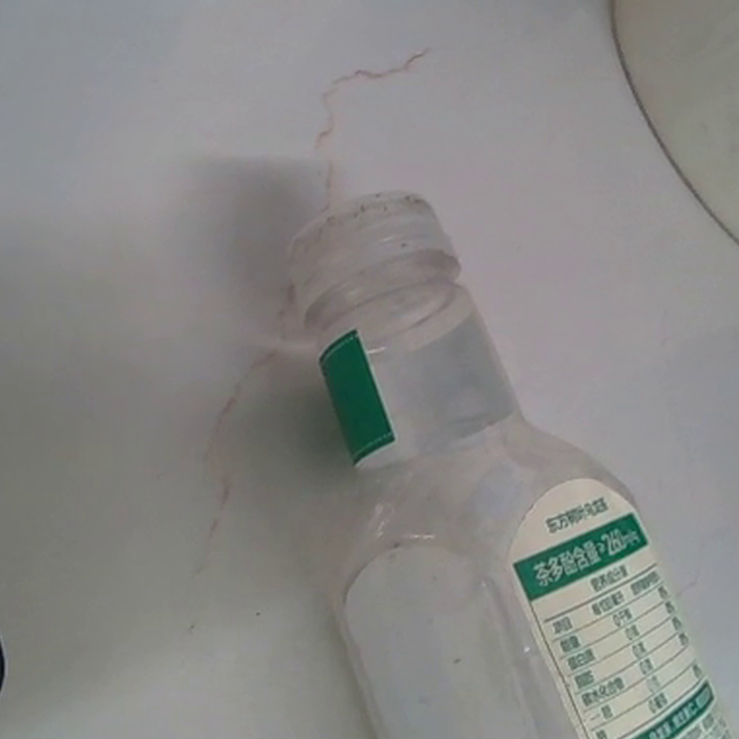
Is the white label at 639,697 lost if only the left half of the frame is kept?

yes

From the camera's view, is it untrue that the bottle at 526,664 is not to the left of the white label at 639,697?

yes

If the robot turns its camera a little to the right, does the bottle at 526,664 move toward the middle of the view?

yes

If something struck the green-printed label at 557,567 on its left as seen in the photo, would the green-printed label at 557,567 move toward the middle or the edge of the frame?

the edge

